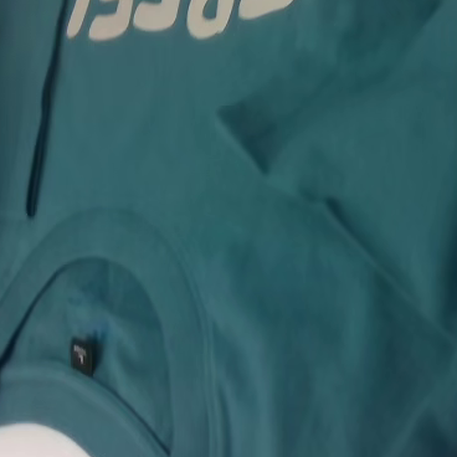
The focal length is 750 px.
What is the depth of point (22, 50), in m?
0.437
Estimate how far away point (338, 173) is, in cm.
23.7
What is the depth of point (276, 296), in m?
0.258
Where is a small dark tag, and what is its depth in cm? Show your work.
Position in the image: (83, 350)
Opposite edges: (82, 339), (82, 373)
Size in the image = 373 - 339 = 34 px
True size ≈ 1.4 cm
Distance from the camera = focal length × true size / size in the image = 750 × 1.4 / 34 = 30.9 cm
